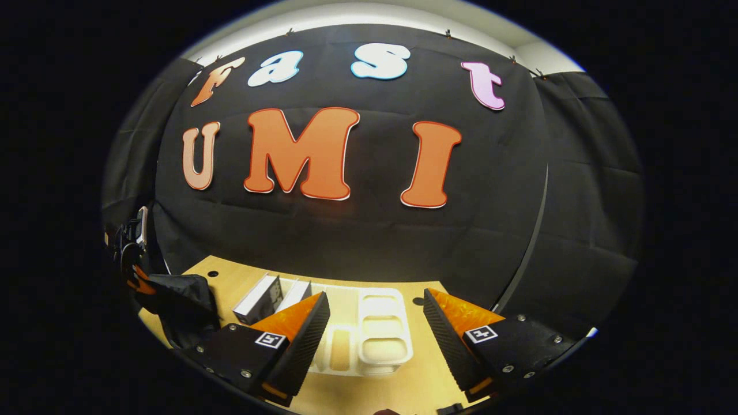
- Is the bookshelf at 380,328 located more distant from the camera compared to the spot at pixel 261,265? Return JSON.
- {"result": false}
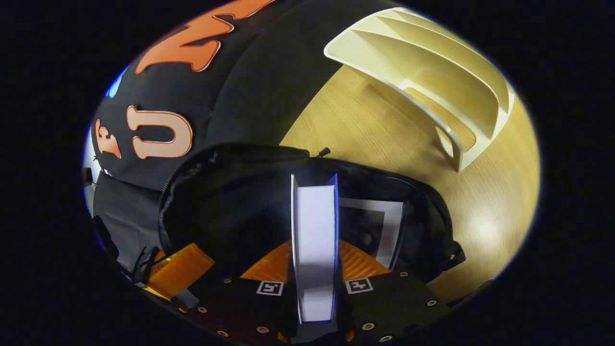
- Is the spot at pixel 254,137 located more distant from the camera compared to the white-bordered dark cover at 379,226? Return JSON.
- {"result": true}
